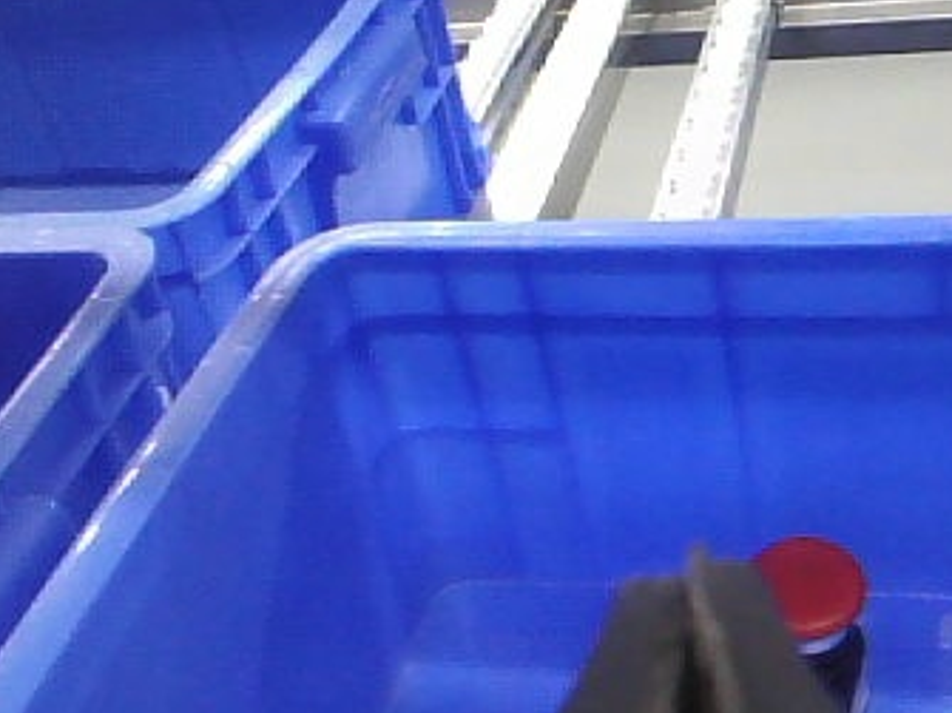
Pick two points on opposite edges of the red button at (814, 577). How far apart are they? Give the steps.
Real span: about 3.4 cm
Opposite edges: (793, 536), (842, 630)
Span in the image = sqrt((842 - 793)^2 + (630 - 536)^2) = 106 px
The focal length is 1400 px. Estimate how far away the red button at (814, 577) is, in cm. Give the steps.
Distance from the camera = focal length * real span / span in the image = 1400 * 3.4 / 106 = 44.9 cm
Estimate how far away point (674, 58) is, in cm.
108.5
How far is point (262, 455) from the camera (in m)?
0.42
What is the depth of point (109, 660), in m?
0.35
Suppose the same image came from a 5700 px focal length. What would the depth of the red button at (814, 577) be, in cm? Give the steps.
Distance from the camera = focal length * real span / span in the image = 5700 * 3.4 / 106 = 182.8 cm
